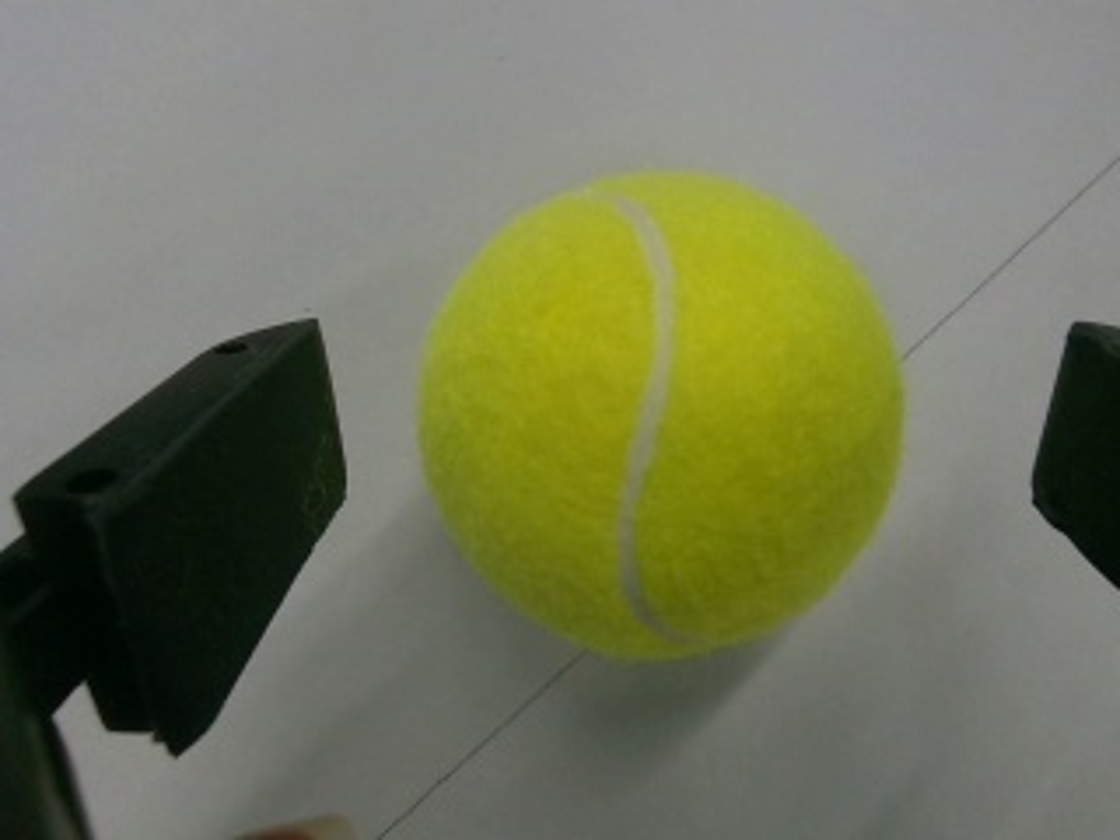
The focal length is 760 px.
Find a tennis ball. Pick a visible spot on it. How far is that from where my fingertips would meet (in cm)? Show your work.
Where the fingertips would meet: at (673, 387), depth ≈ 10.8 cm
Tennis ball: at (663, 390), depth ≈ 7.9 cm
Forward = object depth - fingertip depth = 7.9 - 10.8 = -2.9 cm
Right of the fingertips ≈ -0.2 cm
Down from the fingertips ≈ 0.2 cm
Straight-line distance = √(forward² + right² + down²) = √((-2.9)² + (-0.2)² + 0.2²) = 2.9 cm
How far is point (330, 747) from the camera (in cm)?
12.5
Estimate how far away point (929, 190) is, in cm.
16.0
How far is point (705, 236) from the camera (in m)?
0.09
